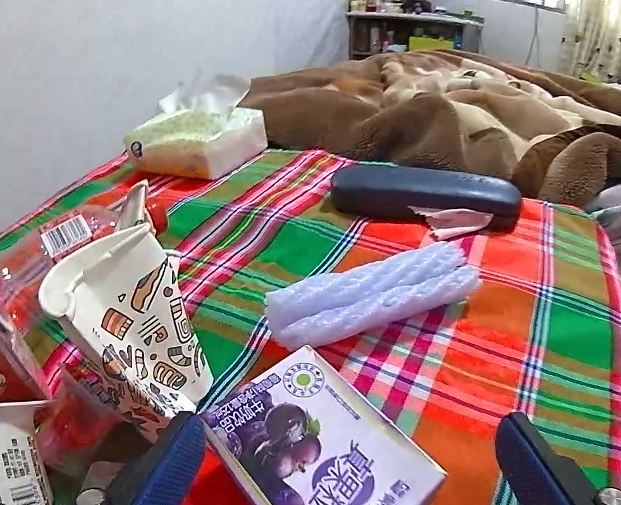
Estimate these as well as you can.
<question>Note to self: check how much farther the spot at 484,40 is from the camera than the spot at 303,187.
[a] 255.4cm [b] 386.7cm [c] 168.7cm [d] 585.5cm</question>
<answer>[c] 168.7cm</answer>
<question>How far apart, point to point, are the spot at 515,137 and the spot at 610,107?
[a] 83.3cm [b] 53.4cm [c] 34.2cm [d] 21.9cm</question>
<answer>[a] 83.3cm</answer>
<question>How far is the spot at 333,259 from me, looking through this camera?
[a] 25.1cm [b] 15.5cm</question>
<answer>[a] 25.1cm</answer>
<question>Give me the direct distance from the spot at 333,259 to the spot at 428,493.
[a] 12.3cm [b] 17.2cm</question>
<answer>[b] 17.2cm</answer>
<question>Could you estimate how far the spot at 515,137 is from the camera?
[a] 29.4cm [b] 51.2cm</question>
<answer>[b] 51.2cm</answer>
